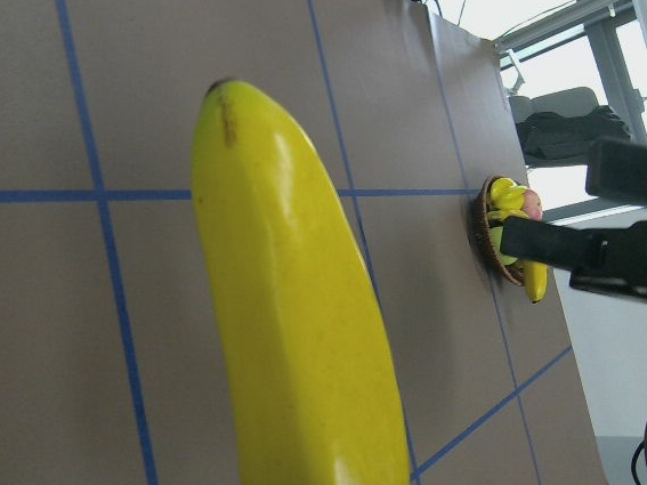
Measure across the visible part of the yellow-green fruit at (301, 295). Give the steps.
Real span ≈ 4.5 cm
Endpoints: (216, 310), (370, 284)
Span in pixels = √((370 − 216)² + (310 − 284)²) = 156 px
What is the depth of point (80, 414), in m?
0.420
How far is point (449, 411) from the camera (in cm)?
82.8
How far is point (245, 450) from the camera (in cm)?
13.4
